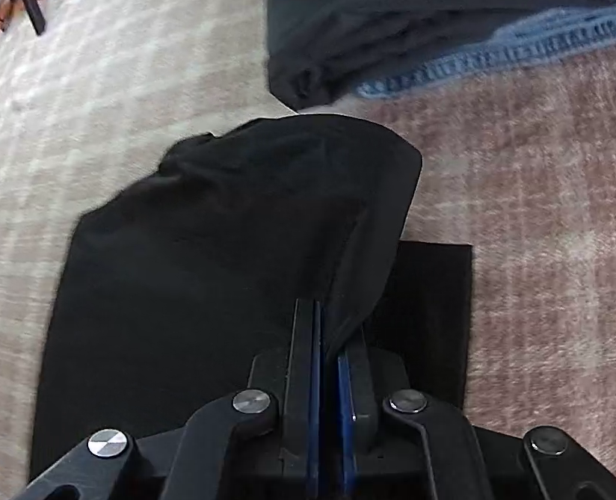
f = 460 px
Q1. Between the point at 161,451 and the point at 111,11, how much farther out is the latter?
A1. The depth offset of the point at 111,11 relative to the point at 161,451 is 260 millimeters.

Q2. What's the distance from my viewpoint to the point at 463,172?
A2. The camera's distance to the point at 463,172 comes out to 179 millimeters.

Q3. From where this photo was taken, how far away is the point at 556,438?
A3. By my estimate, the point at 556,438 is 68 millimeters from the camera.

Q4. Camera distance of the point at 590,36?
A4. The z-distance from the camera to the point at 590,36 is 164 millimeters.

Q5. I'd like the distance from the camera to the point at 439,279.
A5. The z-distance from the camera to the point at 439,279 is 165 millimeters.

